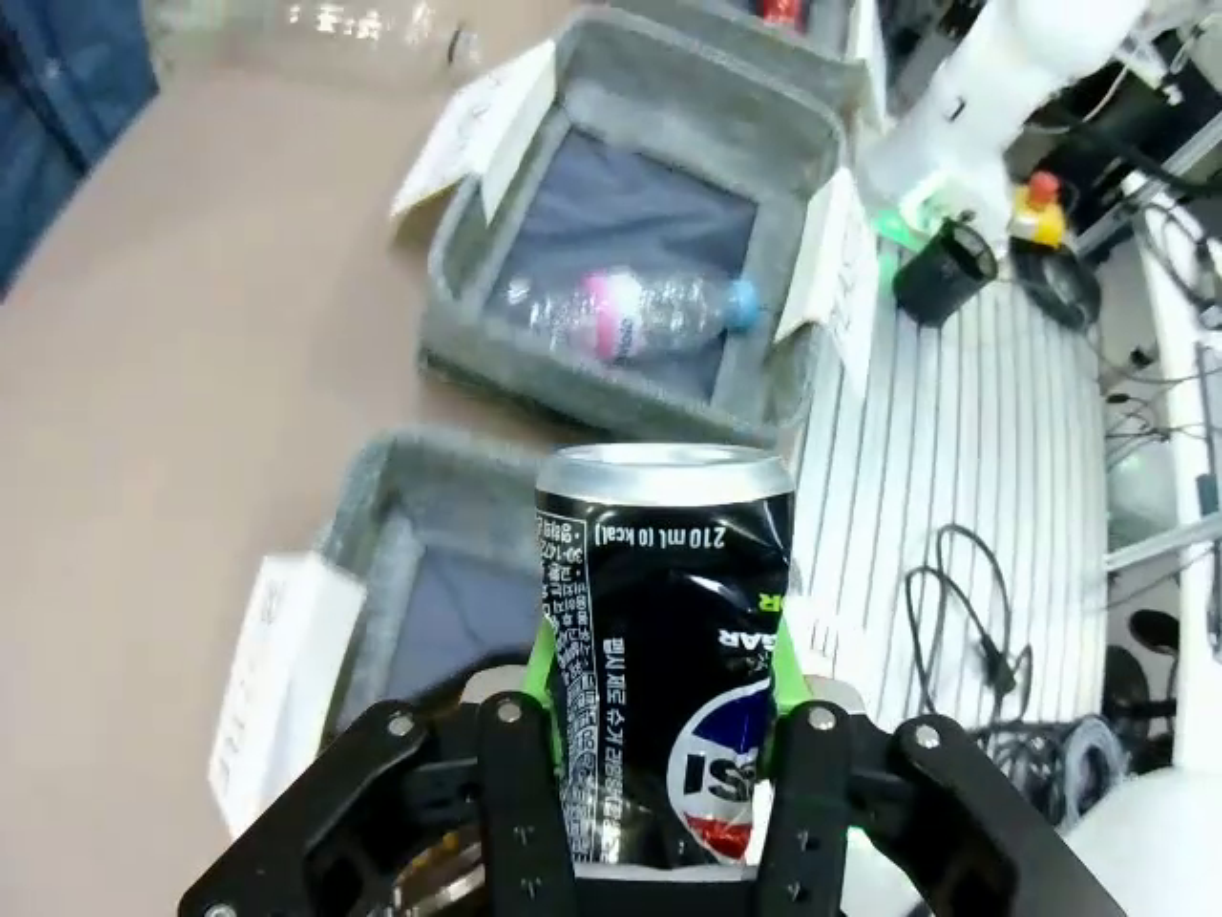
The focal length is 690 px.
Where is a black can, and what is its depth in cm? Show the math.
Pixel: (663, 639)
Opposite edges: (556, 655), (772, 655)
Apparent size = 772 - 556 = 216 px
Actual size ~ 4.0 cm
Depth = focal length * actual size / apparent size = 690 * 4.0 / 216 = 12.8 cm
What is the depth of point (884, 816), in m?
0.104
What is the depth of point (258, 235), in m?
0.433
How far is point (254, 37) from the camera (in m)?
0.489
